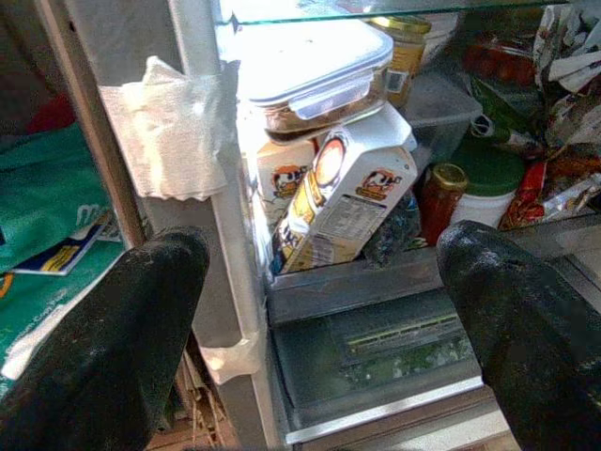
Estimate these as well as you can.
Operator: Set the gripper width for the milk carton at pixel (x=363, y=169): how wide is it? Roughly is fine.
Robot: 9 cm.
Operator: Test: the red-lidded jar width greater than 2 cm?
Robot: Yes.
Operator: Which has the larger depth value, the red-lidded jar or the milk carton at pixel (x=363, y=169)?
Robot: The red-lidded jar.
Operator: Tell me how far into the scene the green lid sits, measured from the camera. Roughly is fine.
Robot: 43 cm.
